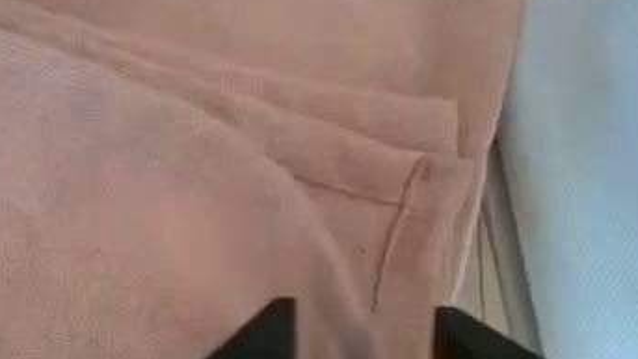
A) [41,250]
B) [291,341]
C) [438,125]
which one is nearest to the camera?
[291,341]

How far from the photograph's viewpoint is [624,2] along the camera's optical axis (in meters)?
0.160

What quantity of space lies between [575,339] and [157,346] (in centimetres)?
12.7

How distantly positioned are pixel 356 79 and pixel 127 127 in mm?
70

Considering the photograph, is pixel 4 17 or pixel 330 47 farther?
pixel 330 47

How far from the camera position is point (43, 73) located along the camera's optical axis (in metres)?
0.152

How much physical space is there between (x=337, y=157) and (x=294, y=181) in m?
0.014

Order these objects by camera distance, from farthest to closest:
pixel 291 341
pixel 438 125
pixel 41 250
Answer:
pixel 438 125 → pixel 41 250 → pixel 291 341

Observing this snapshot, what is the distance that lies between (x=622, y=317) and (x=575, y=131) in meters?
0.054

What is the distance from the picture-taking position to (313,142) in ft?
0.564

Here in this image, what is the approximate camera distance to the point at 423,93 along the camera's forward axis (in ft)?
0.625

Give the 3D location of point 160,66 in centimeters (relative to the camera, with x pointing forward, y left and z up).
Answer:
(16.3, 4.2, 3.0)

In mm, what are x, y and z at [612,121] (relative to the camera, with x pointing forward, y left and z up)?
(165, -79, 15)

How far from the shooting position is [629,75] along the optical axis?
159mm

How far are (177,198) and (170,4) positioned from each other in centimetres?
5.4

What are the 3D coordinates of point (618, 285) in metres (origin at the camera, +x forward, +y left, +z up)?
(0.168, -0.084, -0.030)

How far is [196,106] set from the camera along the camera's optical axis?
0.163 meters

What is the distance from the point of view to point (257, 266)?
0.540 ft

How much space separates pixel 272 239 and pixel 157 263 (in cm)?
3.1

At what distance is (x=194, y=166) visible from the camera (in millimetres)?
162

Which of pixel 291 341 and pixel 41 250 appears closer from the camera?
pixel 291 341

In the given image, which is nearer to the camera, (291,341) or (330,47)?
(291,341)

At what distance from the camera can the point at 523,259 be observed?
0.686 feet
